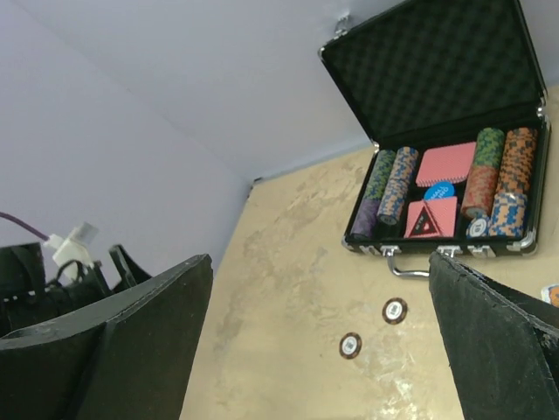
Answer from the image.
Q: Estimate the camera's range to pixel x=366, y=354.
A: approximately 52.4 centimetres
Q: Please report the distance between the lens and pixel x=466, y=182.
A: approximately 53.1 centimetres
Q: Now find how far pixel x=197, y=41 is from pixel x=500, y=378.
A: approximately 79.3 centimetres
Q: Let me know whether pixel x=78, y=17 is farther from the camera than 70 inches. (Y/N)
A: N
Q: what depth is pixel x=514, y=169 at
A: approximately 45.9 centimetres
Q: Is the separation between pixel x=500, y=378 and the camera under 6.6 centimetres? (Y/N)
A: N
